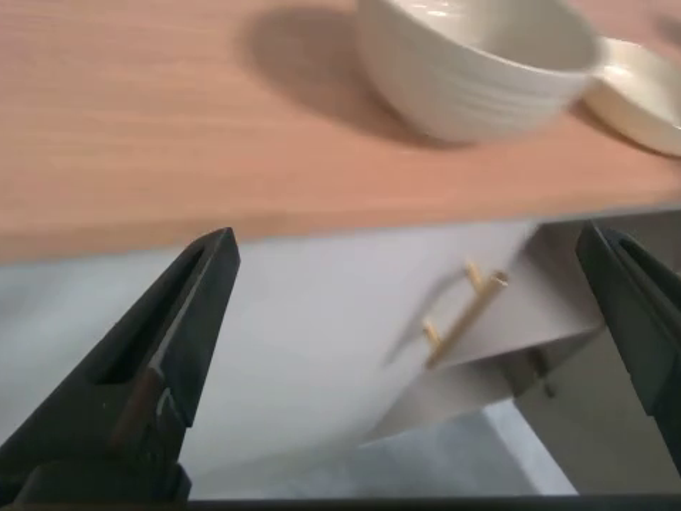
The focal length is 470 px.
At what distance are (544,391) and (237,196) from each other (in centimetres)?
86.4

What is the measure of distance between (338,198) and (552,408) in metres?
0.834

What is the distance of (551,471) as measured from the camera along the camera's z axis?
1.007 meters

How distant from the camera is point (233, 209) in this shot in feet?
0.744

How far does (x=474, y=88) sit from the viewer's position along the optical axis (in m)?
0.214

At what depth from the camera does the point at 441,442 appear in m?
1.015

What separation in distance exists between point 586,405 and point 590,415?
1.9cm

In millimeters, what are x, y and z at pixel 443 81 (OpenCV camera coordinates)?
(50, -83, 218)

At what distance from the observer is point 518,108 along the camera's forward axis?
0.224 meters

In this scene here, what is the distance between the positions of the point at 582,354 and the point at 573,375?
2.00 inches

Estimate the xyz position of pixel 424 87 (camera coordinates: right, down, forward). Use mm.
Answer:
(42, -83, 226)

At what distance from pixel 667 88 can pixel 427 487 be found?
852 mm

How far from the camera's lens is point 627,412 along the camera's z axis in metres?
0.739

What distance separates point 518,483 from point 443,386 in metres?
0.282

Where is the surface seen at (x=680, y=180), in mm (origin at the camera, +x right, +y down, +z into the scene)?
(270, -59, 341)

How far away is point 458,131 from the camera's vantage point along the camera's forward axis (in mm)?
250

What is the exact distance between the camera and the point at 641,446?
0.727 m

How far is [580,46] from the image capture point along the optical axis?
0.853 feet
